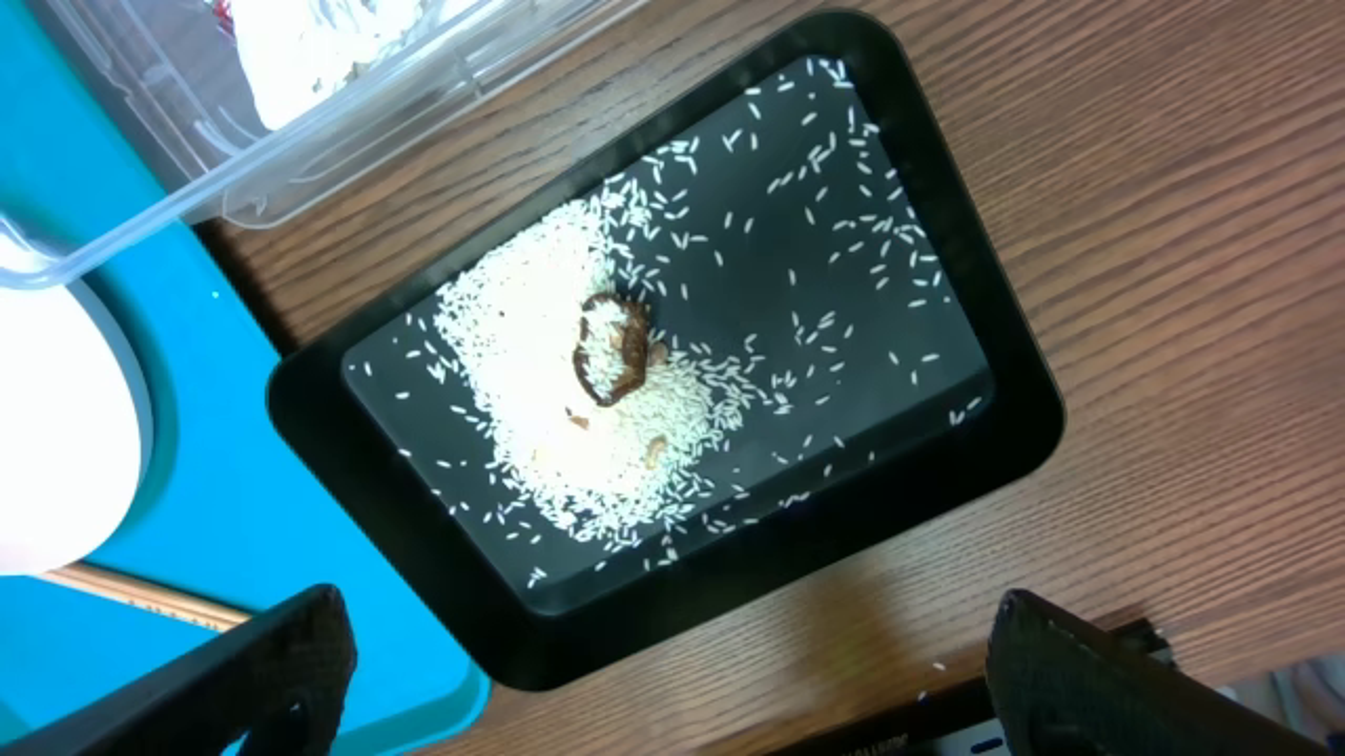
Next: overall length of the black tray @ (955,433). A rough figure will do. 27 centimeters, roughly.
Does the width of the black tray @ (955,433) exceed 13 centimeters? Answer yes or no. Yes
